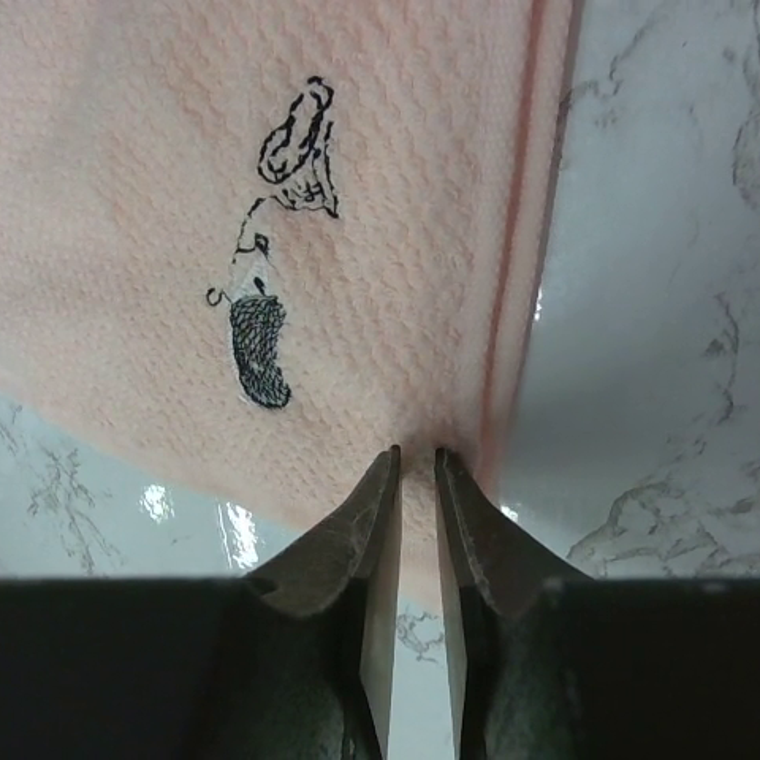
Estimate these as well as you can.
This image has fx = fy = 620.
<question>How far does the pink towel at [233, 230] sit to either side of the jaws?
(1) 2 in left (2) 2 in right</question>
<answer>(1) 2 in left</answer>
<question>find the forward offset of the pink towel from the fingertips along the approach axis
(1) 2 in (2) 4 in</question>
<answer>(1) 2 in</answer>
